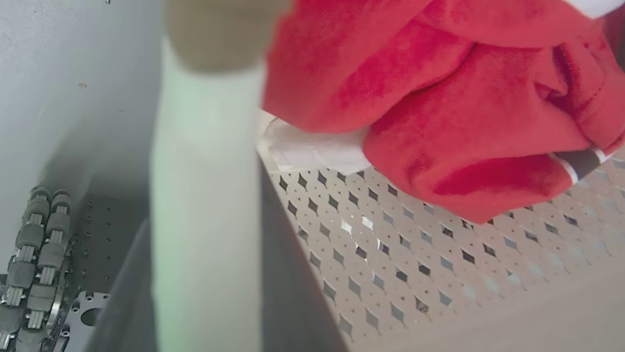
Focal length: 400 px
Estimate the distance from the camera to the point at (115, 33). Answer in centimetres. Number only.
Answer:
28.8
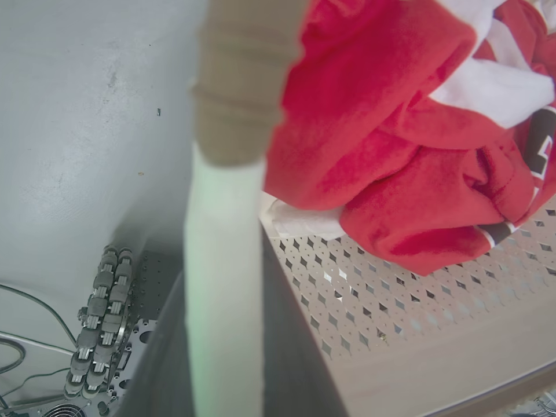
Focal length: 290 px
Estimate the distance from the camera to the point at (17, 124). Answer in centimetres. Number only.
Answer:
25.5
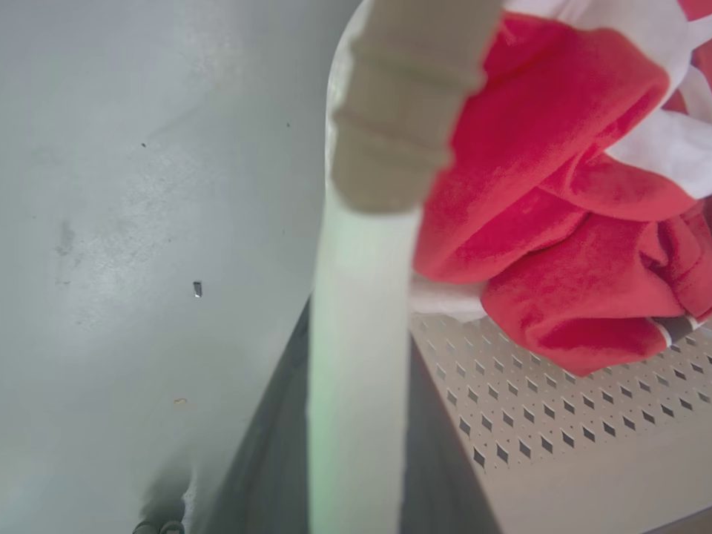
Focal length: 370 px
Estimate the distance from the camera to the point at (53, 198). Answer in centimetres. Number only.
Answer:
18.9
